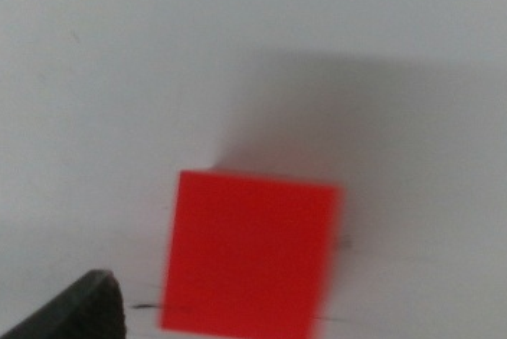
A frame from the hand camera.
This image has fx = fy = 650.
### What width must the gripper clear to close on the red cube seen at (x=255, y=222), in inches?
It measures about 1.9 in.

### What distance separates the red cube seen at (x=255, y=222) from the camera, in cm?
I'd say 19.4 cm.

